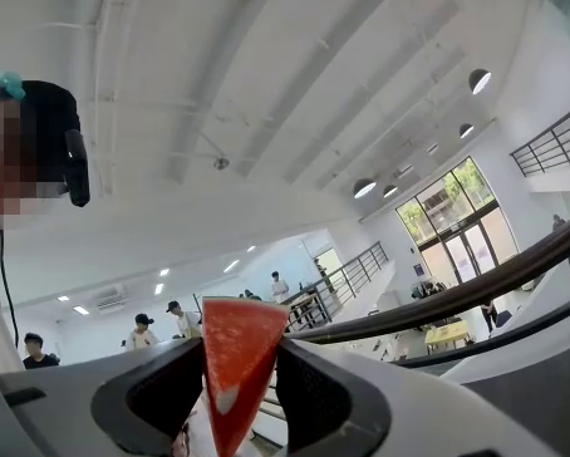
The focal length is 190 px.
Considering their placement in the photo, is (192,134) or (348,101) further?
(348,101)

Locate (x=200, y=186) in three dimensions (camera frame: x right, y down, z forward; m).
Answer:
(-1.478, -0.784, 3.137)

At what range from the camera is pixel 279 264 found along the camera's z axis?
6089 mm

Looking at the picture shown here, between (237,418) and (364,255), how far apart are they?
6589 mm

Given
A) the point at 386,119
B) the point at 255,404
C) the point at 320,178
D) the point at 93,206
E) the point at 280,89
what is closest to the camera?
the point at 255,404

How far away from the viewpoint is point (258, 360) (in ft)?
0.256

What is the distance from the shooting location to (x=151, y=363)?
51 mm

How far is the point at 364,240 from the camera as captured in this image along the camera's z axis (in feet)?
22.334

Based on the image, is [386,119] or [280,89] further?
[386,119]

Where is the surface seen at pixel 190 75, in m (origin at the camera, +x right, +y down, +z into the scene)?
(-0.954, -1.771, 1.684)

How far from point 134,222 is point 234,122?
2.068 meters

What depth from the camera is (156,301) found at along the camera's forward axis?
5236mm

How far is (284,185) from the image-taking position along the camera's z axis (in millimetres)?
4790

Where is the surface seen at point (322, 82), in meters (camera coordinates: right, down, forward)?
(0.691, -2.345, 2.772)

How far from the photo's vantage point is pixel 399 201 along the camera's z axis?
6.544 meters

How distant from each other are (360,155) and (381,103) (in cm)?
145.1

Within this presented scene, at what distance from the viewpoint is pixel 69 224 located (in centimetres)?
147.4

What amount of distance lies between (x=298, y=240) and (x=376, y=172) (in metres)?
3.424

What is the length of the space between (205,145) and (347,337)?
117.93 inches

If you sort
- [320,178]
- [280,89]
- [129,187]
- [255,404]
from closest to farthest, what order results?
[255,404] < [129,187] < [280,89] < [320,178]

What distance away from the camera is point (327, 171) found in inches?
202.87

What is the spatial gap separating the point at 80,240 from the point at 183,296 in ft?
15.700

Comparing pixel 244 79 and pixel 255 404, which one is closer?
pixel 255 404
